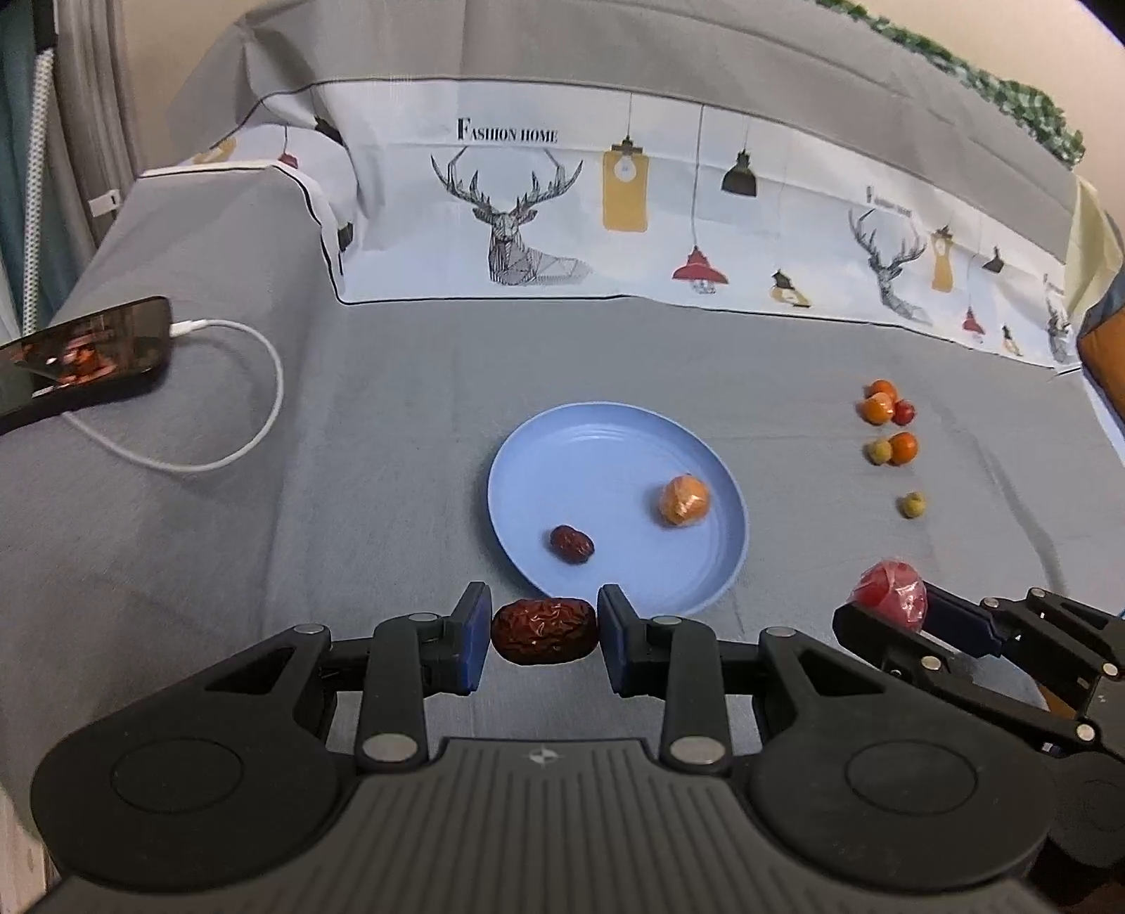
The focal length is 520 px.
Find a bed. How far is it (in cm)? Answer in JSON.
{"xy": [394, 422], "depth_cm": 42.9}
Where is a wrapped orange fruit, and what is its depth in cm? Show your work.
Pixel: (684, 500)
Opposite edges: (657, 508), (710, 493)
Apparent size = √((710 - 657)² + (508 - 493)²) = 55 px
True size ≈ 4.2 cm
Distance = focal length × true size / apparent size = 520 × 4.2 / 55 = 39.7 cm
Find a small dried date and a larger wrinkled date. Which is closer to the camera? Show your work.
Small dried date: at (571, 543), depth ≈ 35.7 cm
Larger wrinkled date: at (543, 631), depth ≈ 13.6 cm
Comparison: 13.6 < 35.7
Answer: larger wrinkled date
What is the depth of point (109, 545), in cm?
17.6
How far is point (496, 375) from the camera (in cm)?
48.0
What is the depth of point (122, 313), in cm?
22.7
